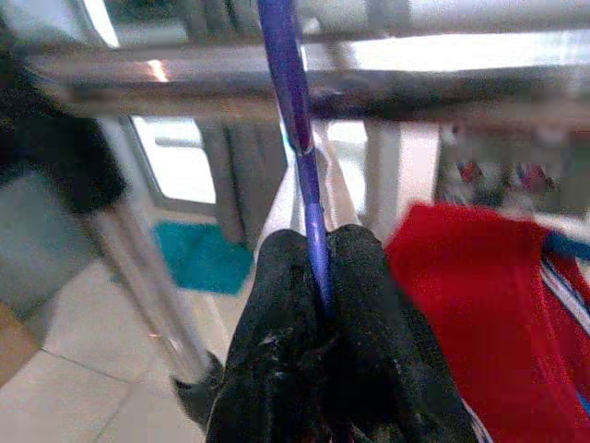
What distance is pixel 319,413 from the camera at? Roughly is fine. 61 mm
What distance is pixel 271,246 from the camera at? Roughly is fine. 89 mm
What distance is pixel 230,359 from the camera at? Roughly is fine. 63 mm
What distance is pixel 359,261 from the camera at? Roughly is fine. 75 mm
